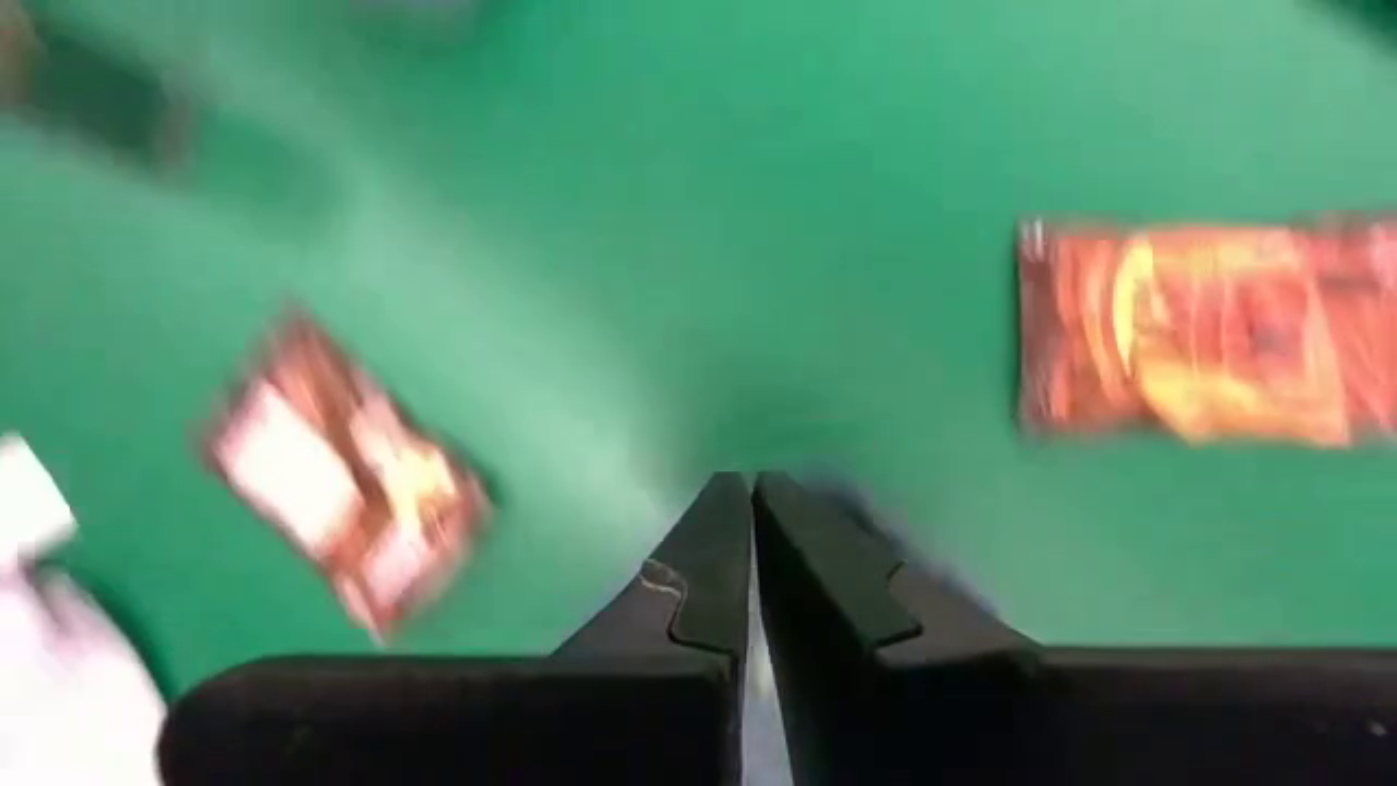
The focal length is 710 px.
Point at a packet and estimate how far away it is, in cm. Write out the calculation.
Pixel: (365, 492)
Edges: (286, 536), (403, 412)
Size in the image = sqrt((403 - 286)^2 + (536 - 412)^2) = 170 px
Real size: about 7.0 cm
Depth = focal length * real size / size in the image = 710 * 7.0 / 170 = 29.2 cm
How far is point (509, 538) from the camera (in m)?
0.287
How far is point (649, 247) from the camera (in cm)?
28.5
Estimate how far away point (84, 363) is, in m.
0.315
